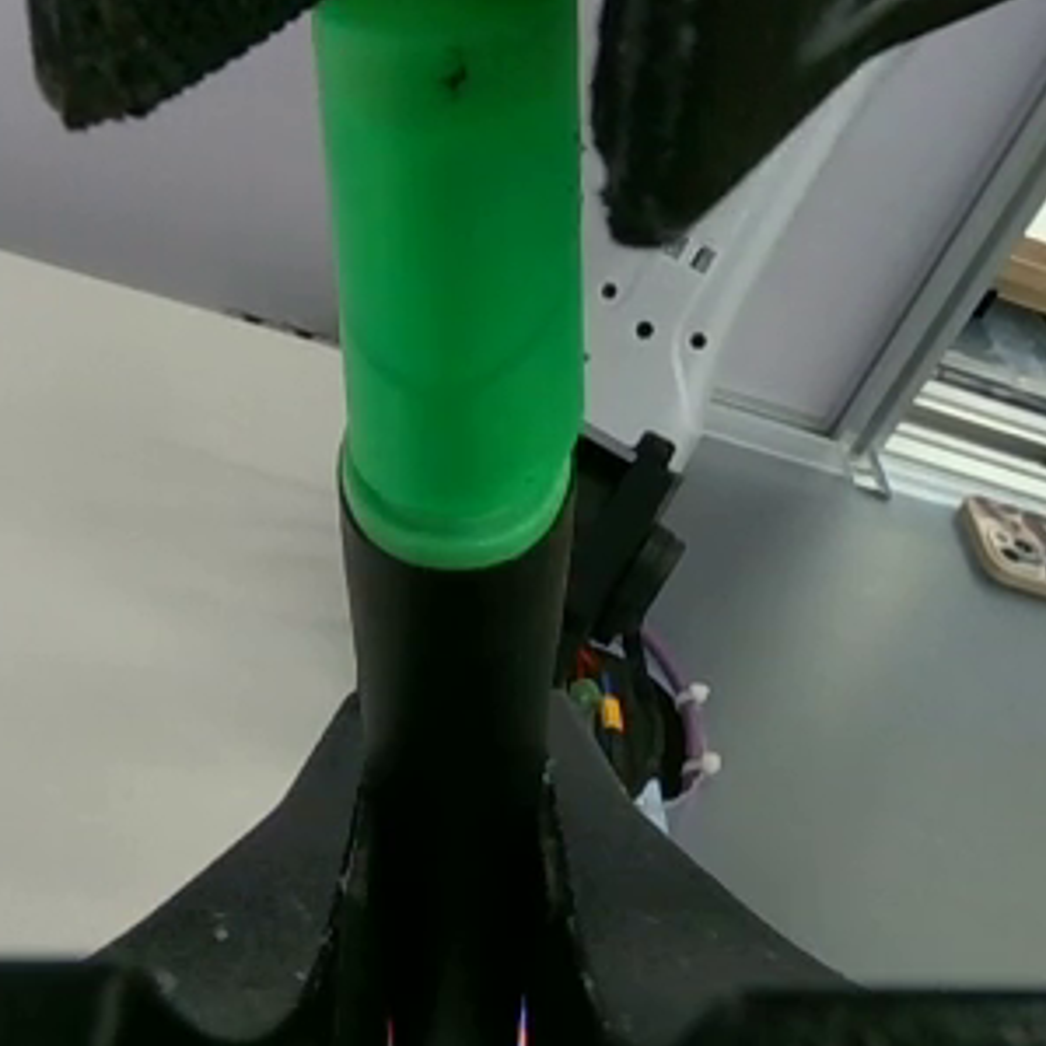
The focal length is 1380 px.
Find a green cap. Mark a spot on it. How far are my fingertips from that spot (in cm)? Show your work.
Where the fingertips would meet: pixel (456, 722), depth ≈ 14.9 cm
Green cap: pixel (446, 54), depth ≈ 7.0 cm
Ahead = object depth − fingertip depth = 7.0 − 14.9 = -7.9 cm
Right of the fingertips ≈ 0.0 cm
Down from the fingertips ≈ -4.4 cm
Straight-line distance = √(ahead² + right² + down²) = √((-7.9)² + 0.0² + (-4.4)²) = 9.0 cm
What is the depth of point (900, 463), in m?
0.862
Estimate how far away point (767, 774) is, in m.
0.606
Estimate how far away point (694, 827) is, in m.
0.566
